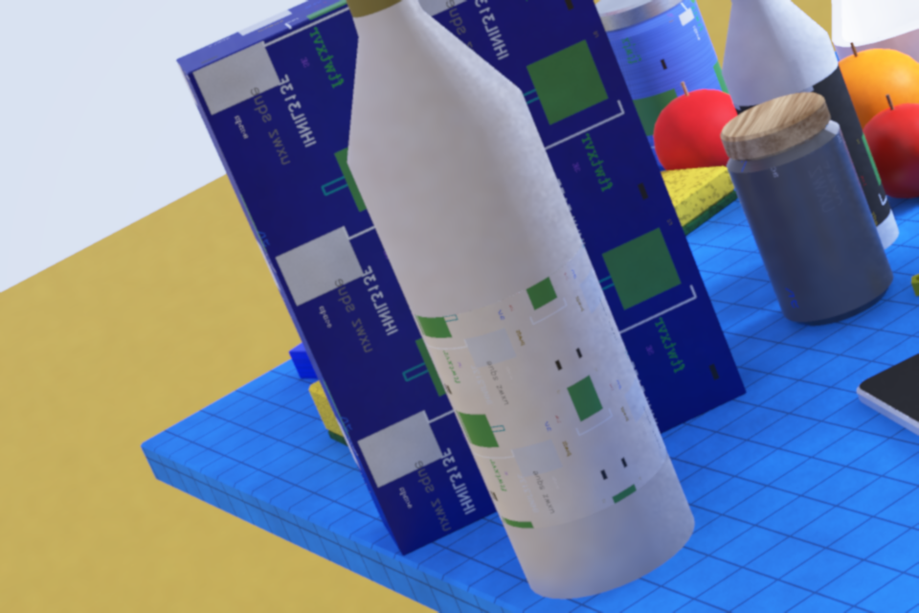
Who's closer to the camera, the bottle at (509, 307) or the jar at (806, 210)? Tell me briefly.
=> It looks like the bottle is nearer.
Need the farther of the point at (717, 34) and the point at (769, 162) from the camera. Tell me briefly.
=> Probably the point at (717, 34).
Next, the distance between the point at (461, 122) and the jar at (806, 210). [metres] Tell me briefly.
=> Just about 0.31 metres.
